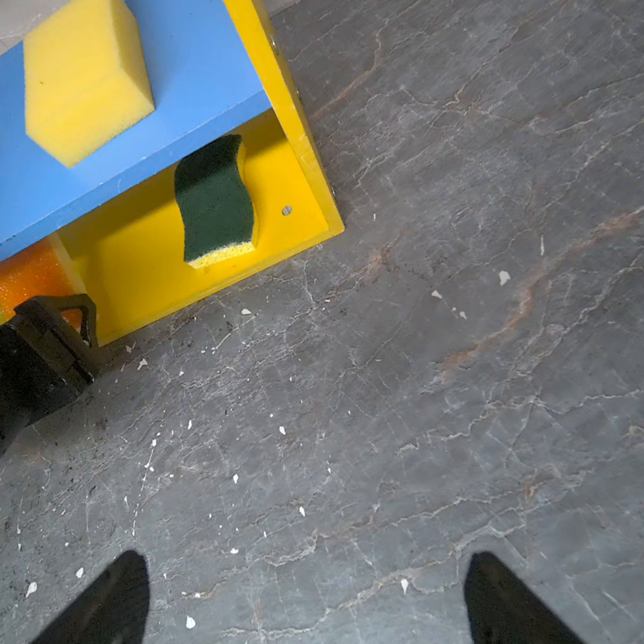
For a time-of-flight sensor at the lens, would the dark-green wavy-edged sponge at (213, 199) or the yellow sponge at (85, 71) return its echo later? Choose the yellow sponge at (85, 71) or the dark-green wavy-edged sponge at (213, 199).
A) the yellow sponge
B) the dark-green wavy-edged sponge
-> B
Sweeping your eyes across this photo in one direction, from which side, left or right, should you start so that the dark-green wavy-edged sponge at (213, 199) is seen before the yellow sponge at (85, 71)?
A) left
B) right
-> B
Suppose I rotate this shot 90° clockwise to make it portrait. Will the dark-green wavy-edged sponge at (213, 199) sit higher or lower in the frame than the yellow sponge at (85, 71)?
A) lower
B) higher
-> A
A list sorted from nearest to farthest from the camera puts the yellow sponge at (85, 71) before the dark-green wavy-edged sponge at (213, 199). Is that order correct or wrong?
A) correct
B) wrong
-> A
